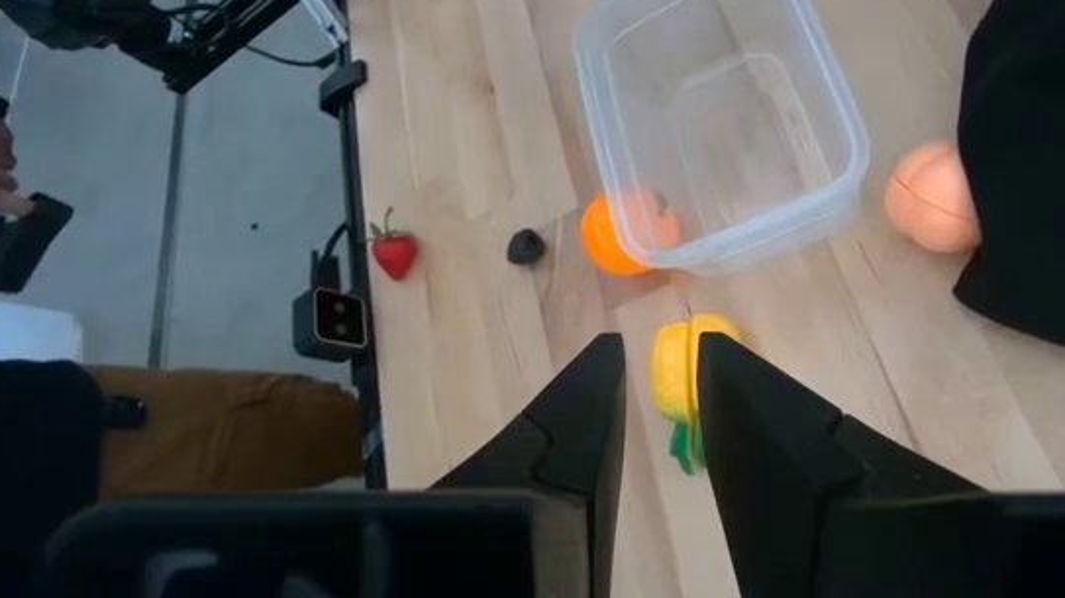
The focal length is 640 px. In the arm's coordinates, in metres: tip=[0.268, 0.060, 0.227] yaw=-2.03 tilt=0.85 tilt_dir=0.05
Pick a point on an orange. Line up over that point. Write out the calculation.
Orange: pixel (650, 214)
Going straight down, the gripper lands at: (871, 443)
Offset right in the image: about -0.091 m
Offset up in the image: about 0.119 m
Image right, in the arm's axes = (cos(yaw), sin(yaw)) = (cos(-2.03), sin(-2.03)) = (-0.443, -0.896)
Image up, in the arm's axes = (-sin(yaw), cos(yaw)) = (0.896, -0.443)
Move = offset right * image right + offset up * image up = -0.091 * (-0.443, -0.896) + 0.119 * (0.896, -0.443) = (0.147, 0.029) m
New position = tip + move = (0.268, 0.060) + (0.147, 0.029) = (0.415, 0.089) m
Distance to move = sqrt(0.147^2 + 0.029^2) = 0.150 m
Lined up already (within 0.02 m)? 0.150 >= 0.02, so no
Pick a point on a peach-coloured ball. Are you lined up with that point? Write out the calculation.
Peach-coloured ball: pixel (930, 206)
Going straight down, the gripper lands at: (871, 443)
Offset right in the image: about 0.044 m
Offset up in the image: about 0.100 m
Image right, in the arm's axes = (cos(yaw), sin(yaw)) = (cos(-2.03), sin(-2.03)) = (-0.443, -0.896)
Image up, in the arm's axes = (-sin(yaw), cos(yaw)) = (0.896, -0.443)
Move = offset right * image right + offset up * image up = 0.044 * (-0.443, -0.896) + 0.100 * (0.896, -0.443) = (0.070, -0.084) m
New position = tip + move = (0.268, 0.060) + (0.070, -0.084) = (0.338, -0.024) m
Distance to move = sqrt(0.070^2 + (-0.084)^2) = 0.109 m
Lined up (within 0.02 m)? 0.109 >= 0.02, so no
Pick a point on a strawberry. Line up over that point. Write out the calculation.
Strawberry: pixel (393, 246)
Going straight down, the gripper lands at: (871, 443)
Offset right in the image: about -0.320 m
Offset up in the image: about 0.151 m
Image right, in the arm's axes = (cos(yaw), sin(yaw)) = (cos(-2.03), sin(-2.03)) = (-0.443, -0.896)
Image up, in the arm's axes = (-sin(yaw), cos(yaw)) = (0.896, -0.443)
Move = offset right * image right + offset up * image up = -0.320 * (-0.443, -0.896) + 0.151 * (0.896, -0.443) = (0.277, 0.220) m
New position = tip + move = (0.268, 0.060) + (0.277, 0.220) = (0.545, 0.280) m
Distance to move = sqrt(0.277^2 + 0.220^2) = 0.354 m
Lined up already (within 0.02 m)? 0.354 >= 0.02, so no
